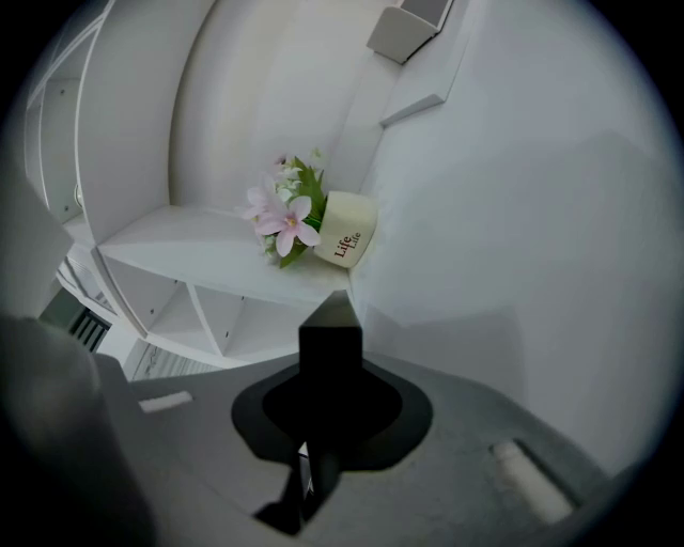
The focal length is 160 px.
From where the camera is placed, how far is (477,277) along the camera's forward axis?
77 mm

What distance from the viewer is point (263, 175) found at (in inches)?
6.87

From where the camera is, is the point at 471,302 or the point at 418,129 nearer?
the point at 471,302

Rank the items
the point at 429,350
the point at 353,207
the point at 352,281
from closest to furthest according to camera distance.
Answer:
the point at 429,350 < the point at 353,207 < the point at 352,281

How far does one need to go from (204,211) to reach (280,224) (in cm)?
32.5

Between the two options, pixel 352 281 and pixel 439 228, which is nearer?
pixel 439 228

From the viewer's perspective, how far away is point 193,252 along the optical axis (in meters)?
0.21

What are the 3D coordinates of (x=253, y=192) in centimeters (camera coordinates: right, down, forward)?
(-11.2, -10.3, 18.4)

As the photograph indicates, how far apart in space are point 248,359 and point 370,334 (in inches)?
13.52

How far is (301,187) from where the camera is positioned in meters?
0.18

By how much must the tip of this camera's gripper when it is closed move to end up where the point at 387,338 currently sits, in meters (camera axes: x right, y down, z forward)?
(0.053, 0.012, 0.040)

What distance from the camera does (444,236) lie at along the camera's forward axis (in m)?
0.11

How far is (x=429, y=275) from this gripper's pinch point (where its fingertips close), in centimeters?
9.1

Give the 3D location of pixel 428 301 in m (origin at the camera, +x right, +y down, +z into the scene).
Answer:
(0.065, 0.022, 0.110)

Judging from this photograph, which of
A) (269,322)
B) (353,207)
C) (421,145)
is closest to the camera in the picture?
(421,145)

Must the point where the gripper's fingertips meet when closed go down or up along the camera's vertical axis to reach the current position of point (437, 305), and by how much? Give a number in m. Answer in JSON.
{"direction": "up", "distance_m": 0.030}

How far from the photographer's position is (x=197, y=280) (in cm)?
17.9

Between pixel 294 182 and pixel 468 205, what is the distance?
179 millimetres

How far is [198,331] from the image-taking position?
33.7 centimetres

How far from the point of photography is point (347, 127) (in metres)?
0.27

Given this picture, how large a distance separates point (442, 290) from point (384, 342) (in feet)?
0.27

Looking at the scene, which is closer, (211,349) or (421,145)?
(421,145)

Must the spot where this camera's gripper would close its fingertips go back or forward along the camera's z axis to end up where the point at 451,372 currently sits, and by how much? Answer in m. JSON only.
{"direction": "back", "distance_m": 0.031}

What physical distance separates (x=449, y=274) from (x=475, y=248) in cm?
2.4

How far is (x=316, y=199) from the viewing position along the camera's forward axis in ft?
0.68

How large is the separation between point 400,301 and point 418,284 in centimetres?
2.6

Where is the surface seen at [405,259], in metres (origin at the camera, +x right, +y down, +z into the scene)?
(0.063, -0.012, 0.148)
